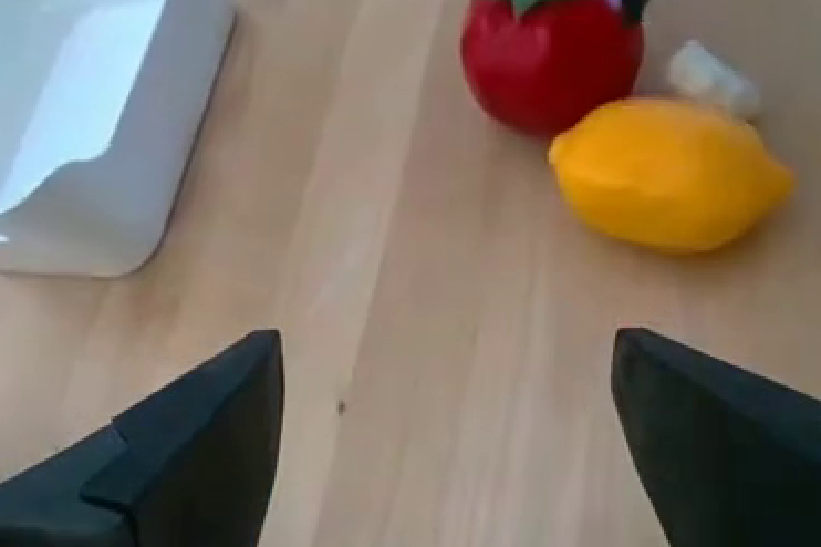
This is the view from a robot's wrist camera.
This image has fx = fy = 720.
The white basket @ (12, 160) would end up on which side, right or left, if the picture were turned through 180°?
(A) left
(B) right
B

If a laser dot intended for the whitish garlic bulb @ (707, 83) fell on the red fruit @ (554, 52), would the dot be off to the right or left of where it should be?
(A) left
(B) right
A

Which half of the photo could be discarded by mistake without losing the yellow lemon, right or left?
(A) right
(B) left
B

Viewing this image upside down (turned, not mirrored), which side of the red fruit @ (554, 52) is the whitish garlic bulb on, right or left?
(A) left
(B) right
A

